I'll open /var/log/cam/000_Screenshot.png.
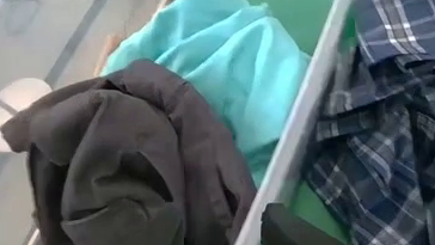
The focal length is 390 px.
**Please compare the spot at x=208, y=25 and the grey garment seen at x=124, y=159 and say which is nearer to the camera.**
grey garment seen at x=124, y=159

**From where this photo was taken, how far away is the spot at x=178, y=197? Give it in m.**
0.317

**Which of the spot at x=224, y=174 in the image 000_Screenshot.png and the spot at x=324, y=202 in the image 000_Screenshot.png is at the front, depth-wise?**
spot at x=224, y=174 in the image 000_Screenshot.png

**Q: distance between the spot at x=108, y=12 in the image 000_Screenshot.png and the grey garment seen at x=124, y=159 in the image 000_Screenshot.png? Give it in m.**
0.269

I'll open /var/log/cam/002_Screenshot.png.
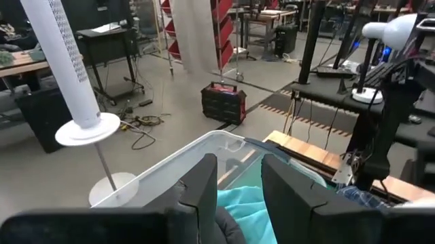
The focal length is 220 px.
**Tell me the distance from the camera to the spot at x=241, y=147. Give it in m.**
0.595

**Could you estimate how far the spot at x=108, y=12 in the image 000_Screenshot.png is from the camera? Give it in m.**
0.497

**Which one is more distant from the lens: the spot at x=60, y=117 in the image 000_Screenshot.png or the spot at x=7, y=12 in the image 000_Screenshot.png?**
spot at x=7, y=12 in the image 000_Screenshot.png

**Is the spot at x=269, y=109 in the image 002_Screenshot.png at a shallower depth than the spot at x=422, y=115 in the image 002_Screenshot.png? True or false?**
False

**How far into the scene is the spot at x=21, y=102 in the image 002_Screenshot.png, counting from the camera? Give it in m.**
2.021

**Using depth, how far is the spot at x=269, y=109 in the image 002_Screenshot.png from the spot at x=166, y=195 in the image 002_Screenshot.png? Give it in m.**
3.015

